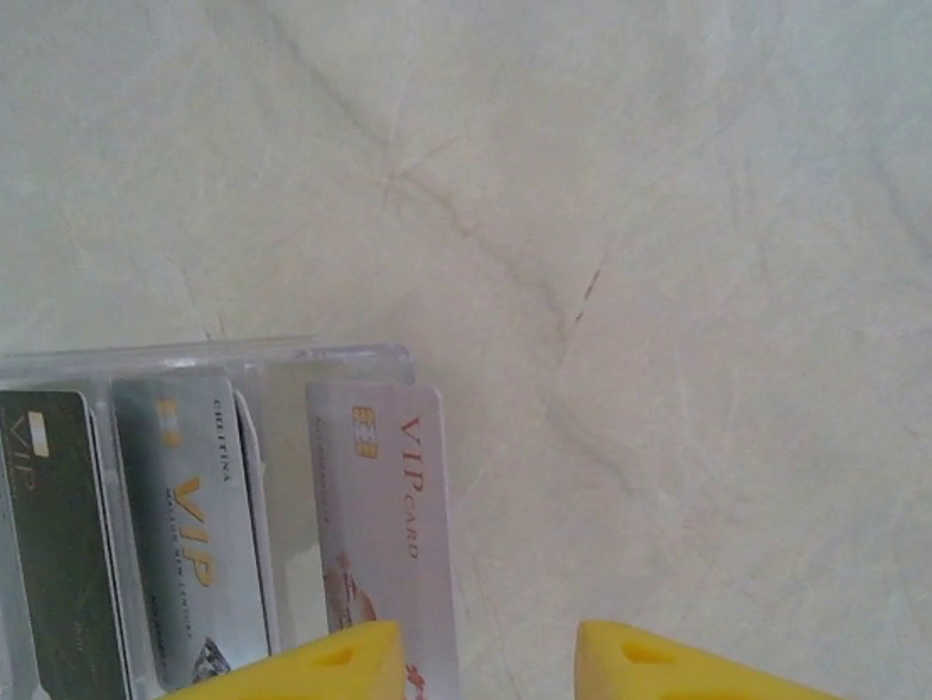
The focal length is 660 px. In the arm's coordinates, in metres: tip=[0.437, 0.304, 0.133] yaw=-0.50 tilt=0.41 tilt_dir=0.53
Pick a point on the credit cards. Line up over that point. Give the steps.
Credit cards: pixel (192, 525)
Going straight down, the gripper lands at: (440, 552)
Offset right in the image ≈ -0.053 m
Offset up in the image ≈ 0.002 m
Image right, in the arm's axes = (cos(yaw), sin(yaw)) = (cos(-0.50), sin(-0.50)) = (0.878, -0.479)
Image up, in the arm's axes = (-sin(yaw), cos(yaw)) = (0.479, 0.878)
Move = offset right * image right + offset up * image up = -0.053 * (0.878, -0.479) + 0.002 * (0.479, 0.878) = (-0.046, 0.027) m
Target = tip + move = (0.437, 0.304) + (-0.046, 0.027) = (0.391, 0.331) m
Length of the move = sqrt((-0.046)^2 + 0.027^2) = 0.053 m
Lined up to begin with (within 0.02 m)? 0.053 >= 0.02, so no
